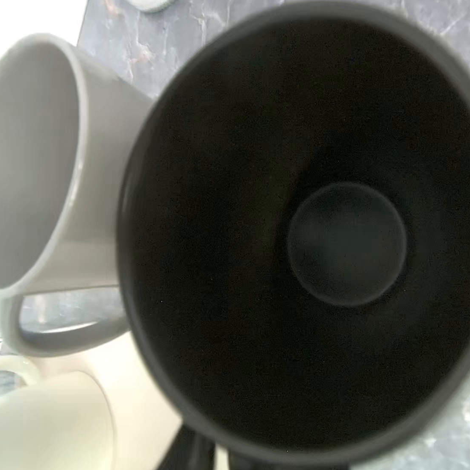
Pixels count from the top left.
displacement to the grey mug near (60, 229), fingertip origin, gripper axes
Options: left 5.1 cm, down 5.3 cm and forward 0.7 cm | right 5.1 cm, up 5.3 cm and forward 0.7 cm | right 5.1 cm, down 5.3 cm and forward 0.7 cm | left 5.1 cm, up 5.3 cm and forward 0.7 cm
=> left 5.1 cm, up 5.3 cm and forward 0.7 cm
